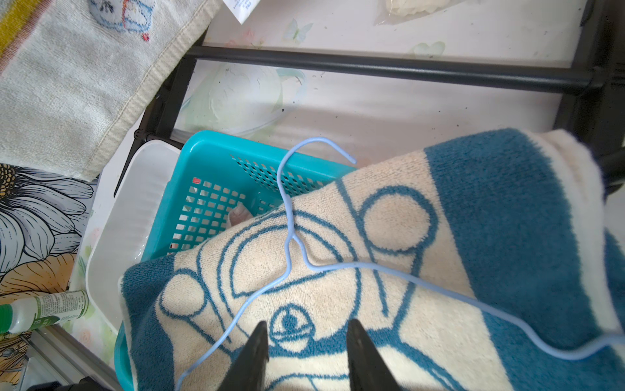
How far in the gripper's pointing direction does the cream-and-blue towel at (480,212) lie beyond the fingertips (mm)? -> 40
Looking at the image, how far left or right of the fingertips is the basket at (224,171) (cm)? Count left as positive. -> 10.3
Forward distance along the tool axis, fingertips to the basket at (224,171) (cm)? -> 19.4
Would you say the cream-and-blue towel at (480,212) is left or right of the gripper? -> right
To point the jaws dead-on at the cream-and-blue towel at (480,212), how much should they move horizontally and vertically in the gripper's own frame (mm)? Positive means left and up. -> -91, 32
